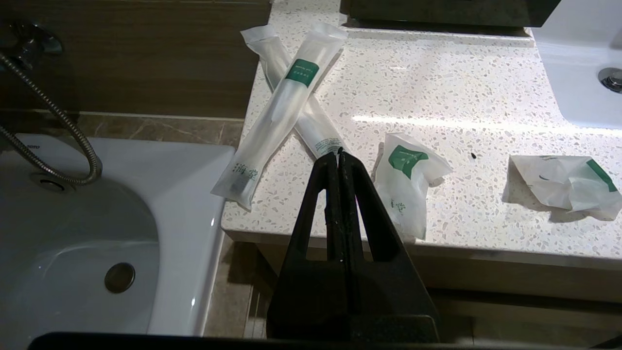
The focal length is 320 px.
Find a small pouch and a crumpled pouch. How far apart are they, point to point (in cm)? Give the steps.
Small pouch: pixel (406, 180), depth ≈ 25.1 cm
Crumpled pouch: pixel (566, 182), depth ≈ 23.7 cm
Offset in the image plane ≈ 11.8 cm
Depth offset = 25.1 − 23.7 = 1.4 cm
Distance = √(offset in the image plane² + depth offset²) = √(11.8² + 1.4²) = 11.9 cm
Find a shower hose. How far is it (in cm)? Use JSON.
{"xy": [59, 117], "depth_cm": 46.9}
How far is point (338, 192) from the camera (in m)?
0.107
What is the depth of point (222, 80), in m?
0.541
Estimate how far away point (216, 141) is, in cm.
61.0
